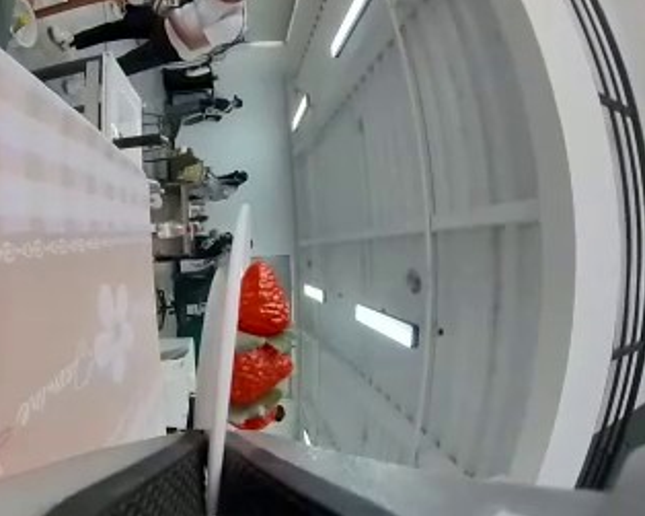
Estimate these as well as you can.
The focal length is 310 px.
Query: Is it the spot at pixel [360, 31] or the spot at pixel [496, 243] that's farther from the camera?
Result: spot at pixel [360, 31]
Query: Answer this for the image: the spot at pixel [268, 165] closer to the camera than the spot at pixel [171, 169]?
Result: No.
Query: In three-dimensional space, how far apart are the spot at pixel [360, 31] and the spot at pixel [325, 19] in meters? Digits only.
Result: 1.18
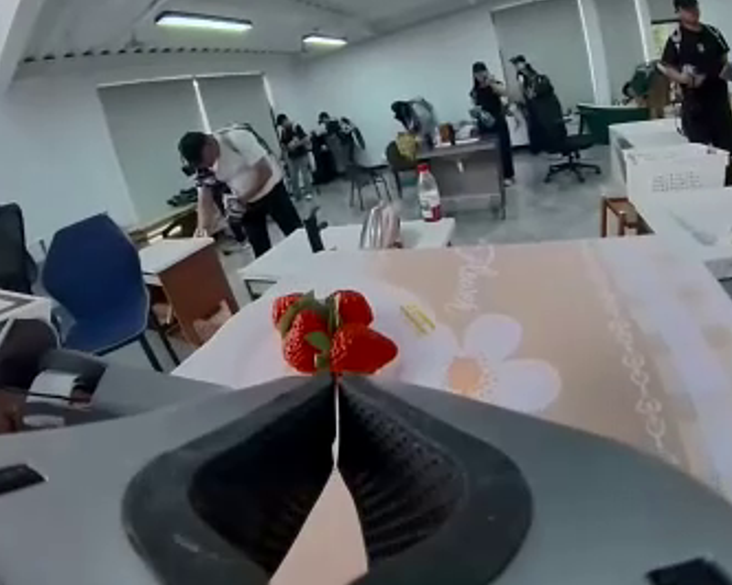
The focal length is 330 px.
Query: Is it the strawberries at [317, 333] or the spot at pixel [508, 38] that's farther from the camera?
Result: spot at pixel [508, 38]
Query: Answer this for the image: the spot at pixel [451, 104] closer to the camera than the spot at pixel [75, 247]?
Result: No.
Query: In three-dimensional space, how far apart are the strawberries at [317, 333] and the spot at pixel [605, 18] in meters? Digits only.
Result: 6.26
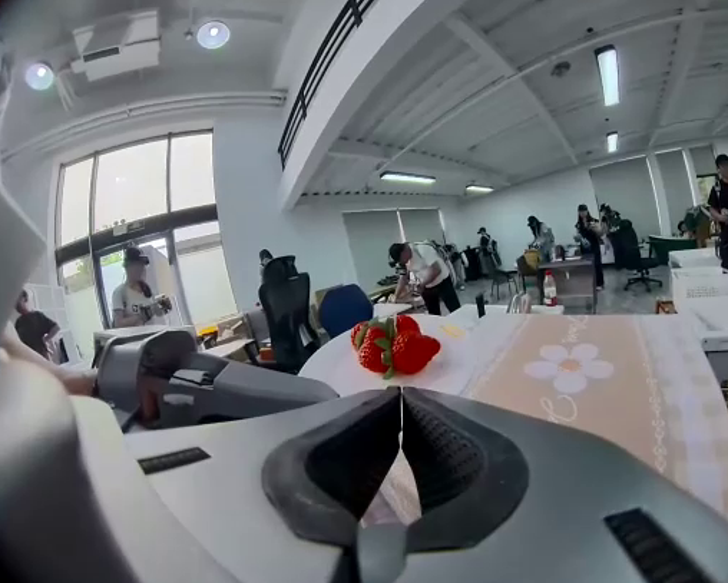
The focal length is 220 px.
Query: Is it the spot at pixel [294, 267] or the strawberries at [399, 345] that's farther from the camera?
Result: spot at pixel [294, 267]
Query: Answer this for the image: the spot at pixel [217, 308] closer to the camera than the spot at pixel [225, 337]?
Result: No.
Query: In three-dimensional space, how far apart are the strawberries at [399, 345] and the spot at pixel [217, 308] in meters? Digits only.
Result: 4.51
